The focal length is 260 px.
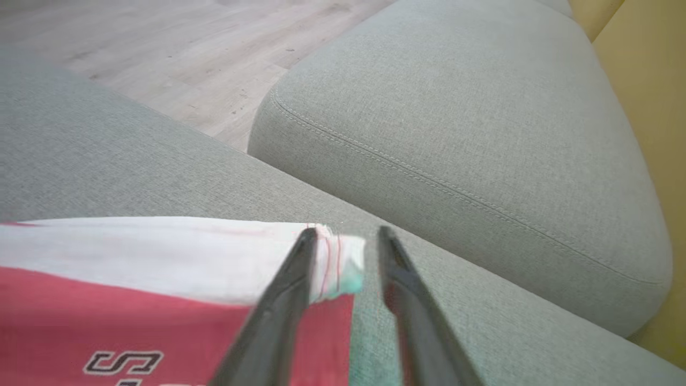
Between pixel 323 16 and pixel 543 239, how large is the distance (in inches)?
60.52

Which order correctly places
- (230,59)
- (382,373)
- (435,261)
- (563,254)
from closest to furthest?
(382,373), (435,261), (563,254), (230,59)

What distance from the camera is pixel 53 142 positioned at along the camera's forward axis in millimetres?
177

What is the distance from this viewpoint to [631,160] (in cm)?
35.9

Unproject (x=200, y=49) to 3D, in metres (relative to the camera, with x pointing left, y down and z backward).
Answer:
(0.541, -0.626, -0.979)

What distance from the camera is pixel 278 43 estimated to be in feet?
3.612

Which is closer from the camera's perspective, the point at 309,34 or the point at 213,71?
the point at 213,71

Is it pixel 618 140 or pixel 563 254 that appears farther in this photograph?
pixel 618 140

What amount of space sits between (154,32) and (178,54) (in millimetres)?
212

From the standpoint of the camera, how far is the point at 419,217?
0.969 feet

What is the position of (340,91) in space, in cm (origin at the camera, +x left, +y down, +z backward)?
(0.4, -15.0, -32.1)

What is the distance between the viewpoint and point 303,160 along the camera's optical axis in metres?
0.319

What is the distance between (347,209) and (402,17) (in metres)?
0.479

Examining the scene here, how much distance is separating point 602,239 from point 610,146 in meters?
0.189

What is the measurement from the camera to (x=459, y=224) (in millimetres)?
285

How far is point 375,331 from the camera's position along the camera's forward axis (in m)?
0.144

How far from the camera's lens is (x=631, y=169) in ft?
1.136

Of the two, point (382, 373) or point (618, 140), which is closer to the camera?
point (382, 373)

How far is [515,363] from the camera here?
0.486ft

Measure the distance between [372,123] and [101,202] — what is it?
0.251 metres

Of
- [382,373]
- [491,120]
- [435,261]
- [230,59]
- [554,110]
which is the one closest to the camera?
[382,373]

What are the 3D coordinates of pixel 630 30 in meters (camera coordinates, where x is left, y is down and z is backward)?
(-0.780, -0.500, -0.660)

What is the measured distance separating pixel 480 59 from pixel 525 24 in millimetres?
339
